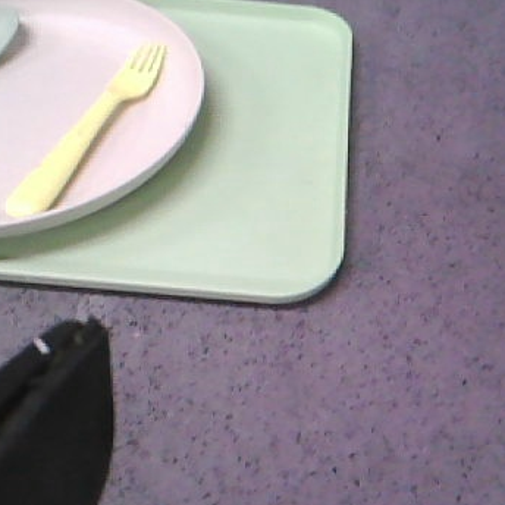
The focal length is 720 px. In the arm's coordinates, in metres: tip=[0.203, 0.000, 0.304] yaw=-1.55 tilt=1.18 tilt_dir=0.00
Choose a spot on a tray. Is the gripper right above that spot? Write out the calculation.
Tray: at (240, 222)
Going straight down, the gripper lands: below the picture
Error right in the picture ≈ -0.036 m
Error up in the picture ≈ 0.202 m
Picture right, in the arm's axes = (cos(yaw), sin(yaw)) = (cos(-1.55), sin(-1.55)) = (0.021, -1.000)
Picture up, in the arm's axes = (-sin(yaw), cos(yaw)) = (1.000, 0.021)
Move = error right * picture right + error up * picture up = -0.036 * (0.021, -1.000) + 0.202 * (1.000, 0.021) = (0.201, 0.040) m
Target = tip + move = (0.203, 0.000) + (0.201, 0.040) = (0.404, 0.040) m
Length of the move = sqrt(0.201^2 + 0.040^2) = 0.205 m
Lined up (within 0.02 m)? 0.205 >= 0.02, so no
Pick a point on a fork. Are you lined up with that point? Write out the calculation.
Fork: at (43, 185)
Going straight down, the gripper lands: below the picture
Error right in the picture ≈ -0.143 m
Error up in the picture ≈ 0.218 m
Picture right, in the arm's axes = (cos(yaw), sin(yaw)) = (cos(-1.55), sin(-1.55)) = (0.021, -1.000)
Picture up, in the arm's axes = (-sin(yaw), cos(yaw)) = (1.000, 0.021)
Move = error right * picture right + error up * picture up = -0.143 * (0.021, -1.000) + 0.218 * (1.000, 0.021) = (0.215, 0.148) m
Target = tip + move = (0.203, 0.000) + (0.215, 0.148) = (0.418, 0.148) m
Length of the move = sqrt(0.215^2 + 0.148^2) = 0.261 m
Lined up (within 0.02 m)? 0.261 >= 0.02, so no
